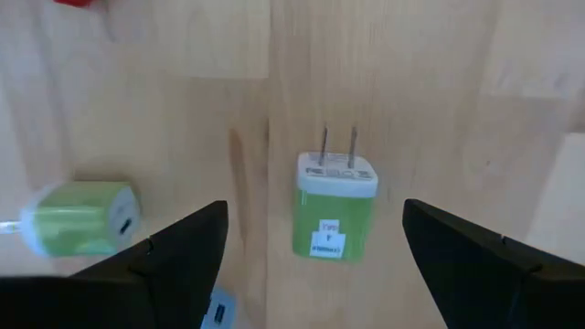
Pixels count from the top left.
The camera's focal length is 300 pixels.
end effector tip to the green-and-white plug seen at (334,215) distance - 11 millimetres.
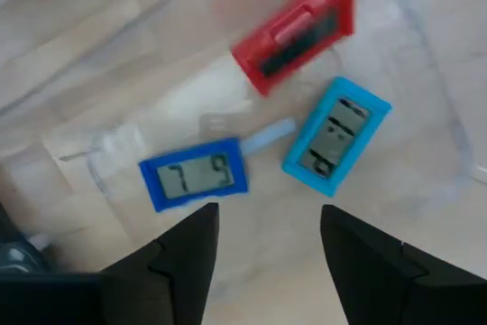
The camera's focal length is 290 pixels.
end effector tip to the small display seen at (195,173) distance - 83 millimetres.
